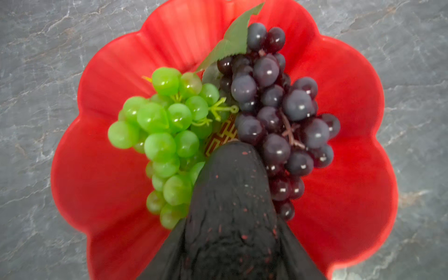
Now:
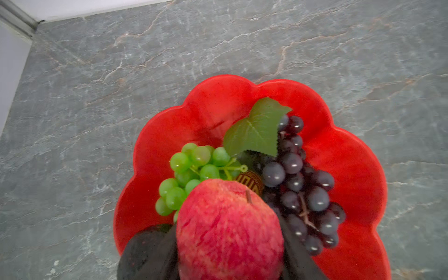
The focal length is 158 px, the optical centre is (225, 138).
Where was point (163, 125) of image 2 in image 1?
[117, 59]
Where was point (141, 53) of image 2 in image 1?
[94, 0]
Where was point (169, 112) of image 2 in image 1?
[123, 40]
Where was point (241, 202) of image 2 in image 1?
moved
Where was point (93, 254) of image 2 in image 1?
[39, 235]
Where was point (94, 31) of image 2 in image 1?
out of view
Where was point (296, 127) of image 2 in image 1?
[276, 41]
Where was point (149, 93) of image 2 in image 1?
[105, 42]
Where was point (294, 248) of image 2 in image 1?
on the gripper
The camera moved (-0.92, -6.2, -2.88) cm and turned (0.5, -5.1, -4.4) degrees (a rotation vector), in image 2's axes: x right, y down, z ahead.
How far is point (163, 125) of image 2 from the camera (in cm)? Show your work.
In image 1: (117, 59)
Lens distortion: small, but non-square pixels can throw off triangulation
Depth ≈ 18.6 cm
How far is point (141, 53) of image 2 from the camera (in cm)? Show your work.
In image 1: (94, 0)
Lens distortion: small, but non-square pixels can throw off triangulation
Depth ≈ 27.6 cm
